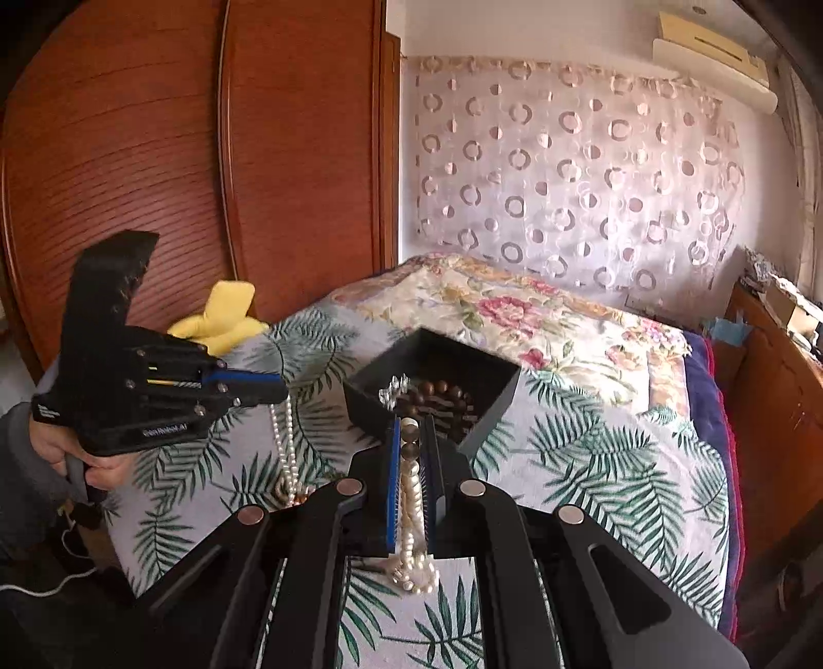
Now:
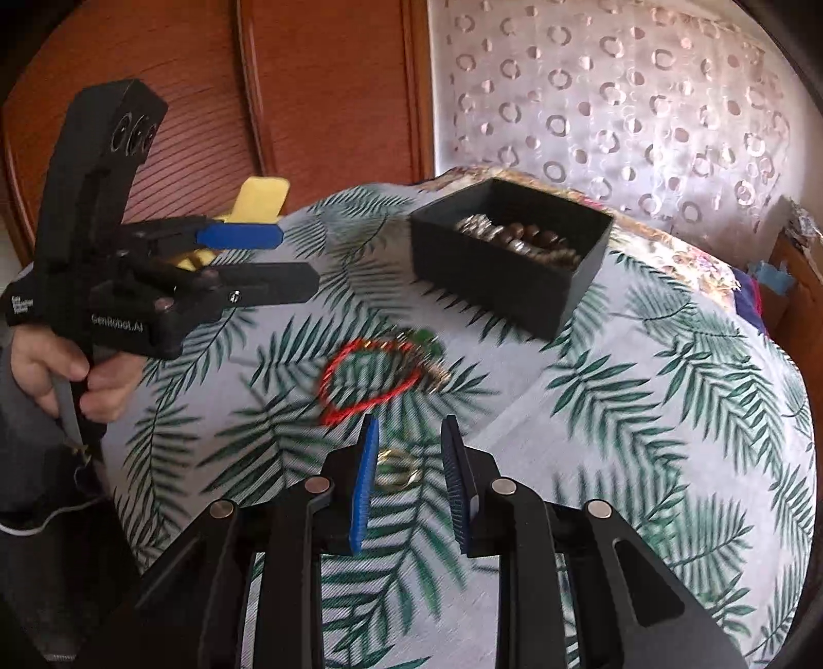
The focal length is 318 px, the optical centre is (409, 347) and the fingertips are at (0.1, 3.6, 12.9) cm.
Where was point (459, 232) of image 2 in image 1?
[378, 400]
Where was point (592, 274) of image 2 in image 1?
[498, 416]
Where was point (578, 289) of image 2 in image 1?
[478, 437]
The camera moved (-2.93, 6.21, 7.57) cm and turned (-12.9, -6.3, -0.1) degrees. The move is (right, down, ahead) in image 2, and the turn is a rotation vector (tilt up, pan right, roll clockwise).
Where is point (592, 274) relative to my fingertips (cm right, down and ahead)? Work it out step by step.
Same point in image 1: (498, 416)
Lens distortion: too large to triangulate
Estimated depth ~ 21.4 cm
Right of the camera ~ 14.3 cm
Down from the camera ~ -5.7 cm
Offset = (right, down, depth) - fingertips = (14.3, -5.7, 21.4) - (0.1, 3.6, 12.9) = (14.2, -9.3, 8.5) cm
Is that point where the fingertips would close? no
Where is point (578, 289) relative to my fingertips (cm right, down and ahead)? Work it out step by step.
Same point in image 1: (478, 437)
Lens distortion: too large to triangulate
Estimated depth ~ 18.6 cm
Right of the camera ~ 11.1 cm
Down from the camera ~ -3.8 cm
Offset = (right, down, depth) - fingertips = (11.1, -3.8, 18.6) - (0.1, 3.6, 12.9) = (11.0, -7.4, 5.7) cm
Is that point where the fingertips would close? no
